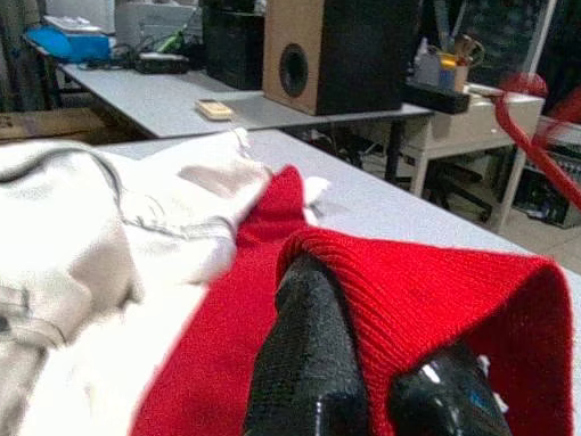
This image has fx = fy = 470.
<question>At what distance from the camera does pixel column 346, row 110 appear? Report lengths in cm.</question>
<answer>105 cm, roughly.</answer>
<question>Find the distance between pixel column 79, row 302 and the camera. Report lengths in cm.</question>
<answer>About 23 cm.</answer>
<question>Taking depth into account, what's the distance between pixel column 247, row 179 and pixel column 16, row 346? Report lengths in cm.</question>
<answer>It comes to 27 cm.</answer>
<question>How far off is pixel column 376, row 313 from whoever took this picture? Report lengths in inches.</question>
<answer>It's about 2 in away.</answer>
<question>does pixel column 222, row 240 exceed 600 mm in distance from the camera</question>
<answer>No.</answer>
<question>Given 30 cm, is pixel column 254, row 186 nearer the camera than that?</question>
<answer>No.</answer>
